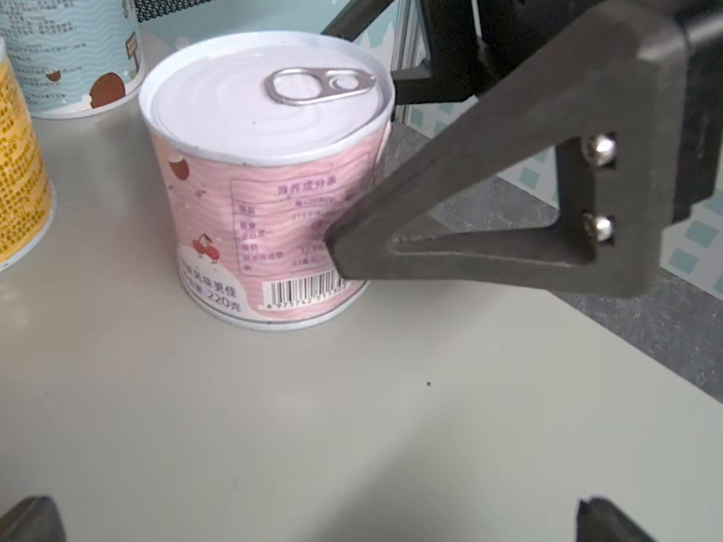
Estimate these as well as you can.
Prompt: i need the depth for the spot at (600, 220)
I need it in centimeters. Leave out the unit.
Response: 12.5

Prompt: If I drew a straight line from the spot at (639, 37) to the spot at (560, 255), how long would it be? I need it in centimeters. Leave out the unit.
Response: 5.2

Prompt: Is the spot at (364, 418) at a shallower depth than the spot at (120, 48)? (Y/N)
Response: Y

